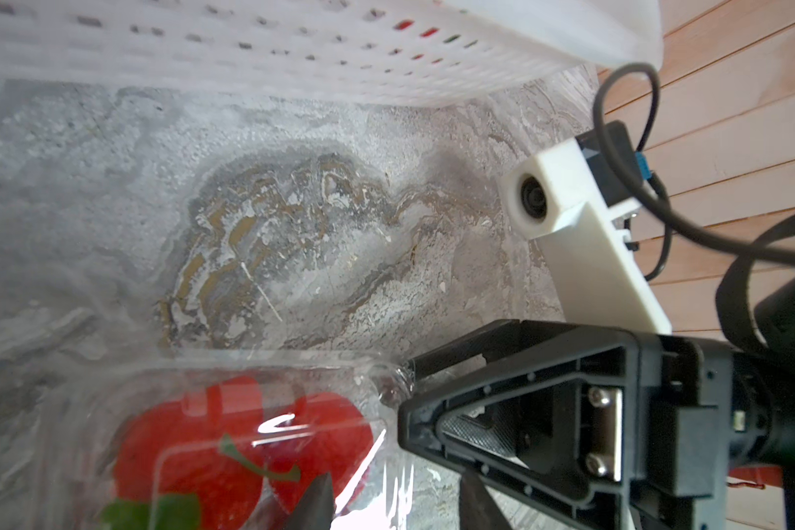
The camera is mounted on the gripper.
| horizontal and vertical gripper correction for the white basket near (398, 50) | right: 0.1 centimetres; up: 10.6 centimetres |
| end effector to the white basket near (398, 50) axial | 6.3 centimetres |
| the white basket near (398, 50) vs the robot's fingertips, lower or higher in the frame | higher |
